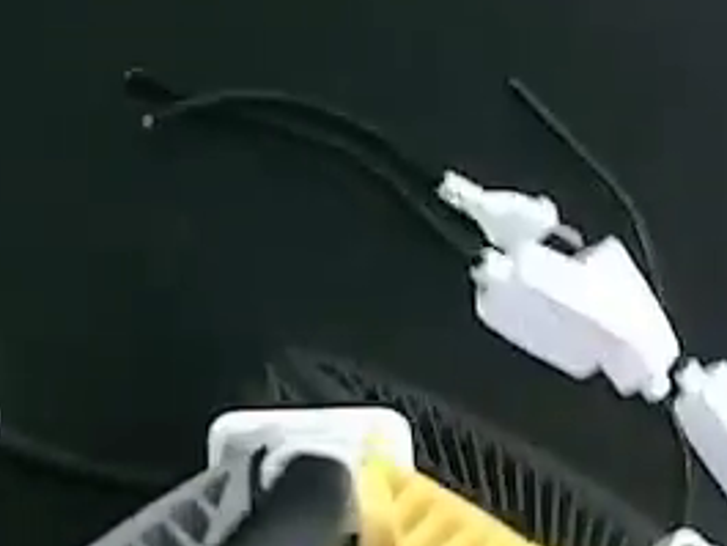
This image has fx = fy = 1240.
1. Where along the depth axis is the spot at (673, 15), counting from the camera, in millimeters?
579 millimeters
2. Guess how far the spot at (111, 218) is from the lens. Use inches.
12.8 inches
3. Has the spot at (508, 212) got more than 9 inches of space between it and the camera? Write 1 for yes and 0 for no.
1
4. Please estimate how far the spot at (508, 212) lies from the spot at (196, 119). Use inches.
4.0 inches
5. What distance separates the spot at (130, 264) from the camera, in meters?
0.323 meters
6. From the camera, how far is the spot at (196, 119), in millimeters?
357 millimeters
